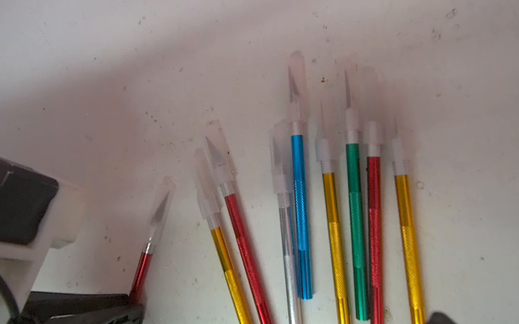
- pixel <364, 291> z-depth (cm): 20.1
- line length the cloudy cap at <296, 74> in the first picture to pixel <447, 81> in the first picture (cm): 9.3
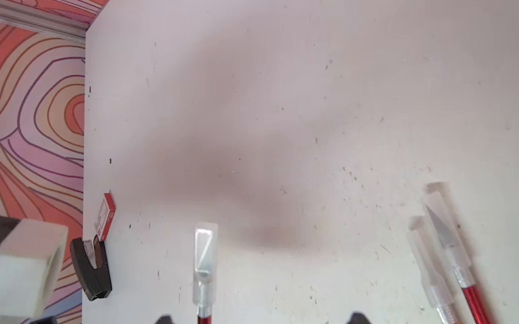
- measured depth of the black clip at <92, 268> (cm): 57.3
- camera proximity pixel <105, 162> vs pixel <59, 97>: pixel <105, 162>
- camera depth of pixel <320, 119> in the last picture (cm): 27.4
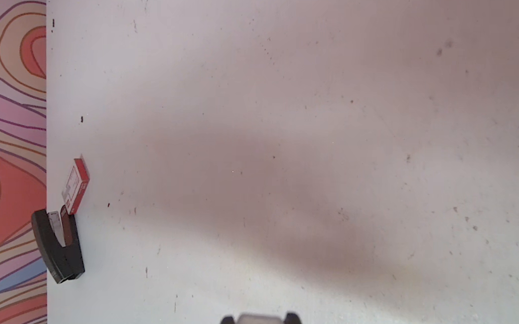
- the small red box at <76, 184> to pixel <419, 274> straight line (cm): 44.7
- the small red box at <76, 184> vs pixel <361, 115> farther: small red box at <76, 184>
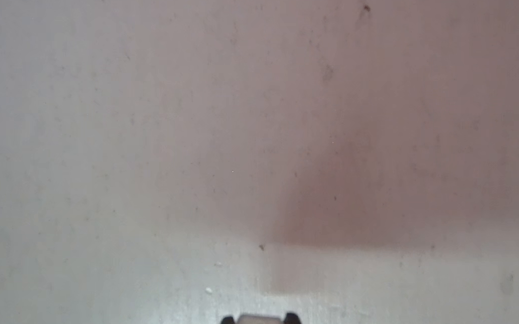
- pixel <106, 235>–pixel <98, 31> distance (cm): 7.1
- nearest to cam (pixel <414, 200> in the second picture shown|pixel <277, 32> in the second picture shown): pixel <414, 200> in the second picture shown
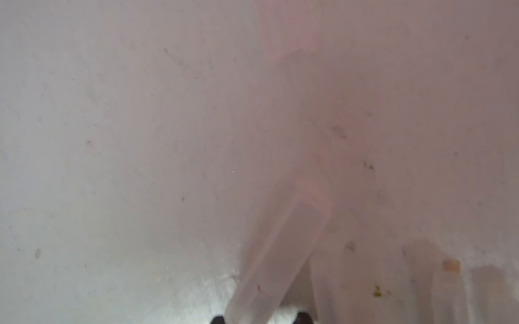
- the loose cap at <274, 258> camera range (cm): 10.6
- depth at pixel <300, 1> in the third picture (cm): 23.5
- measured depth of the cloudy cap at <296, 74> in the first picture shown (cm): 22.9
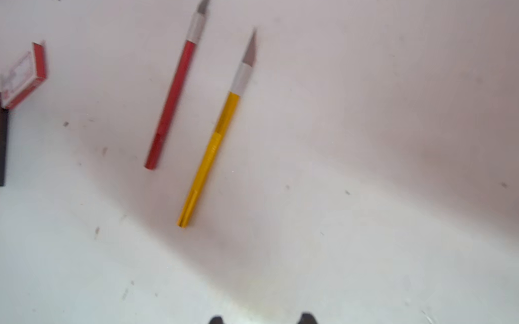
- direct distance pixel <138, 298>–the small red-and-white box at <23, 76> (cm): 25.7
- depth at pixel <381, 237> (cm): 17.8
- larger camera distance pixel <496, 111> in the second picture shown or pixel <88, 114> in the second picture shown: pixel <88, 114> in the second picture shown
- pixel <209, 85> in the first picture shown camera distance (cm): 25.8
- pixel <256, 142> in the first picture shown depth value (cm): 23.9
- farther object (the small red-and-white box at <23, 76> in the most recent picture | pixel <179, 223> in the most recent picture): small red-and-white box at <23, 76> in the most recent picture
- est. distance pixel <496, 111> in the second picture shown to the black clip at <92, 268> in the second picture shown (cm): 59.3
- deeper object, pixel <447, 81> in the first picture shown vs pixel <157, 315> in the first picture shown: pixel <157, 315> in the first picture shown
